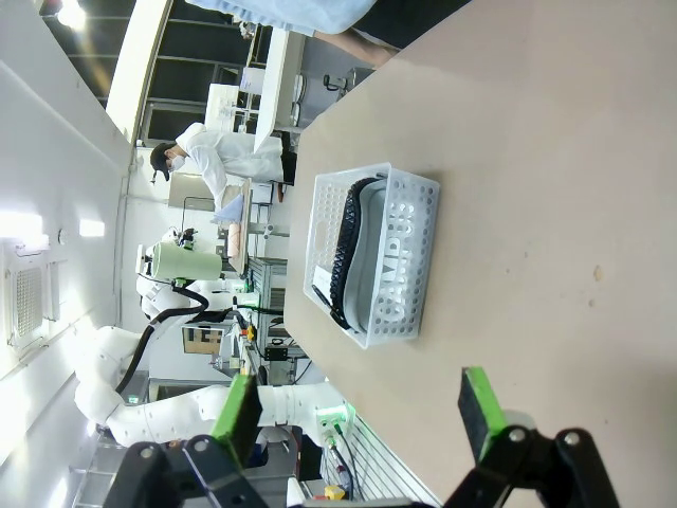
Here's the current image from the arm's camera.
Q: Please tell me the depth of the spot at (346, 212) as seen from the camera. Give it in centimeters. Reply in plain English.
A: Relative to the camera, the spot at (346, 212) sits at a depth of 46.9 cm.
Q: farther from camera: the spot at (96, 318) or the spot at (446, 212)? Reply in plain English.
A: Of the spot at (96, 318) and the spot at (446, 212), the more distant from the viewpoint is the spot at (96, 318).
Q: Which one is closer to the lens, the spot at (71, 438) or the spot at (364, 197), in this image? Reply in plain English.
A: The nearer to the camera, of the spot at (71, 438) and the spot at (364, 197), is the spot at (364, 197).
